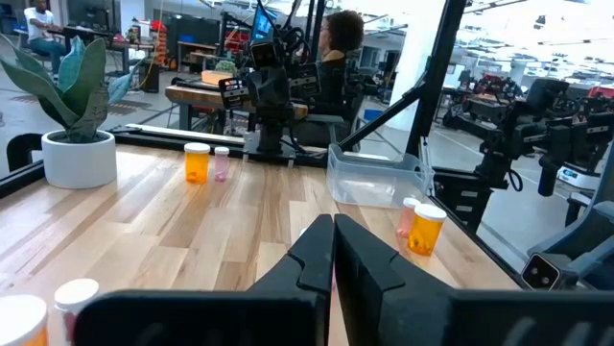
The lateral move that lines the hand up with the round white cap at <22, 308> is 8.1 inches left.
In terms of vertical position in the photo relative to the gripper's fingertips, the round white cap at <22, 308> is further down.
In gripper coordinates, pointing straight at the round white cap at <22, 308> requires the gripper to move down.
